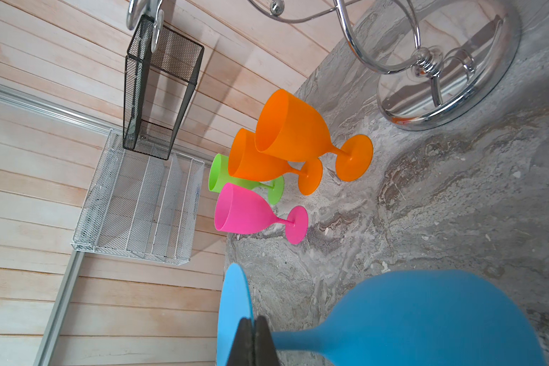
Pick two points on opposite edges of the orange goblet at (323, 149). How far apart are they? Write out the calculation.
True size: about 18.5 cm
Opposite edges: (260, 114), (364, 172)
Size in pixels = sqrt((364 - 260)^2 + (172 - 114)^2) = 119 px
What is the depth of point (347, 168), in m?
0.400
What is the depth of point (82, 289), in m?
0.672
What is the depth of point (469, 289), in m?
0.135
